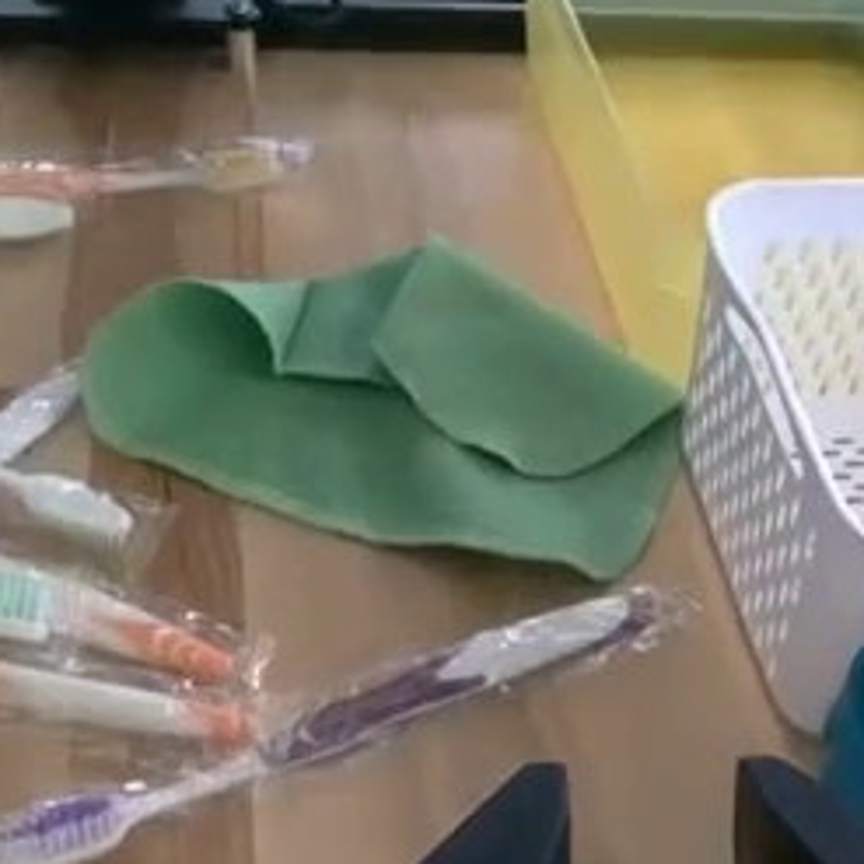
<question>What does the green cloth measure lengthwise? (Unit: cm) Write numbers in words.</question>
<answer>Seventeen centimetres.</answer>
